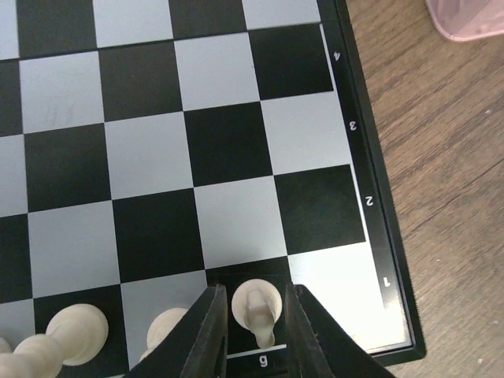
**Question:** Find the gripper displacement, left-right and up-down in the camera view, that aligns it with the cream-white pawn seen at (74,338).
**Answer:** left: 0.058 m; down: 0.012 m

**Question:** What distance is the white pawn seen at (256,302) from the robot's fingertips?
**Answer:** 0.005 m

